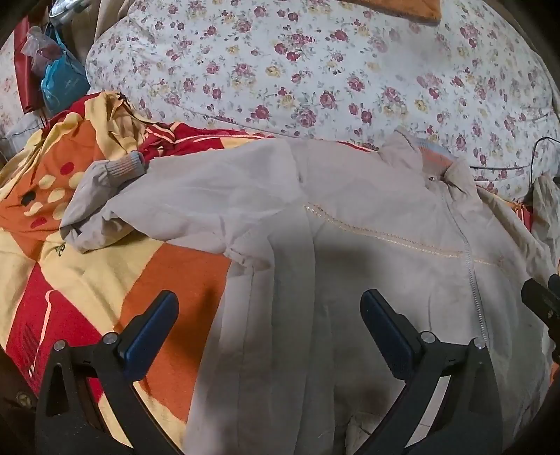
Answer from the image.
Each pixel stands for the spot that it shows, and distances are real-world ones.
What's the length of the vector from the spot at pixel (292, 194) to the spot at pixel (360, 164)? approximately 131 mm
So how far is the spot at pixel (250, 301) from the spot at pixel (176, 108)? approximately 405 mm
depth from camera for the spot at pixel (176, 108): approximately 352 mm
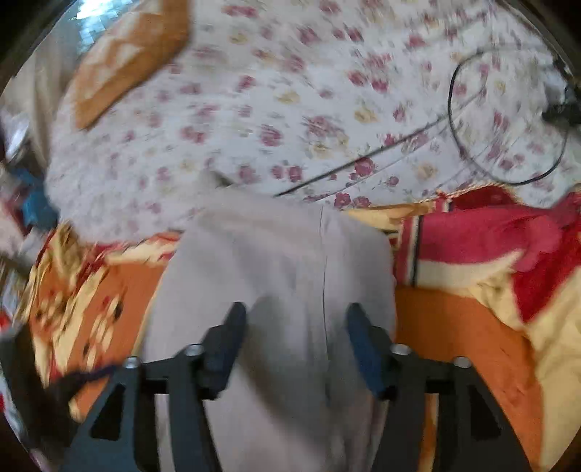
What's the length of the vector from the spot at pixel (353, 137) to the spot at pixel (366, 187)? approximately 65 mm
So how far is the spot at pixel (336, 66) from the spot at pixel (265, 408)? approximately 361 mm
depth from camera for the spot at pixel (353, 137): approximately 237 mm
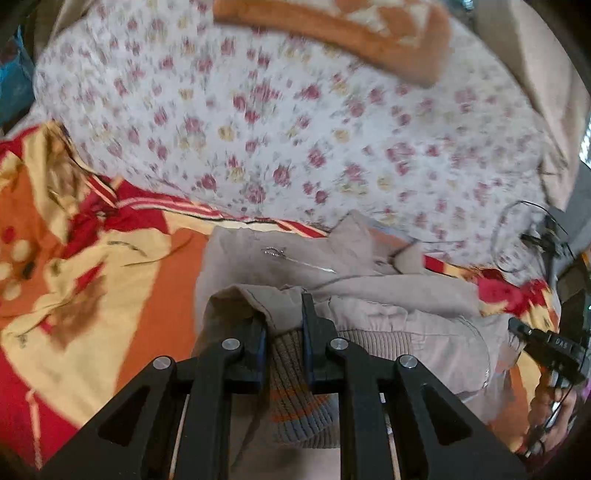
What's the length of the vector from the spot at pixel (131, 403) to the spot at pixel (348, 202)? approximately 361 mm
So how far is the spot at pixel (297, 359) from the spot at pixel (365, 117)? approximately 370 mm
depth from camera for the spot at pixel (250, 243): approximately 273 mm
